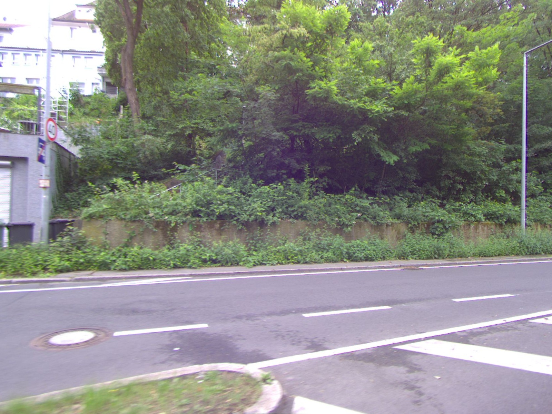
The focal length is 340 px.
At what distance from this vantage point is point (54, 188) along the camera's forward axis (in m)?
12.8

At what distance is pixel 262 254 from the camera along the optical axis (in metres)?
9.85

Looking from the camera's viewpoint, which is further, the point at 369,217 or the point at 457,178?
the point at 457,178

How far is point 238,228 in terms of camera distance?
10.5 metres

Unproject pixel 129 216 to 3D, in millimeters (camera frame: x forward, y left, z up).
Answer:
(9297, 4050, -262)

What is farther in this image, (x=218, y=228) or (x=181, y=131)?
(x=181, y=131)

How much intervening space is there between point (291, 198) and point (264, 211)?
39.4 inches

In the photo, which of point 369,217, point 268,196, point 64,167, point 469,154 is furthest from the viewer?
point 469,154

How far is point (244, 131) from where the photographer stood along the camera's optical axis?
1180 cm

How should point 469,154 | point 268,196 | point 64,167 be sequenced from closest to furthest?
point 268,196 < point 64,167 < point 469,154

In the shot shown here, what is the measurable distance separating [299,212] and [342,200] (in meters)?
2.04

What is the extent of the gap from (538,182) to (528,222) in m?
4.79

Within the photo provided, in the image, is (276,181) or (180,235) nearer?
(180,235)

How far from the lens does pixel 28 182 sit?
11352mm

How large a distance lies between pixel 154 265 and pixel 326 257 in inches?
198

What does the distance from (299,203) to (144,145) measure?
7.48m

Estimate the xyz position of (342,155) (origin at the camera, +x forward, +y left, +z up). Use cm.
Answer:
(1565, -302, 226)

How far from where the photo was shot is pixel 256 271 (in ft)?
28.3

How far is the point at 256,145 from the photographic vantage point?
45.9 feet

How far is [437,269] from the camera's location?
9379 millimetres

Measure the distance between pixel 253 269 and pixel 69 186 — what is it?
936cm

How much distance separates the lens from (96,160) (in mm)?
15788

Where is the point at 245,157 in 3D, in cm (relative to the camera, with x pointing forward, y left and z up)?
(1358, 123, 191)
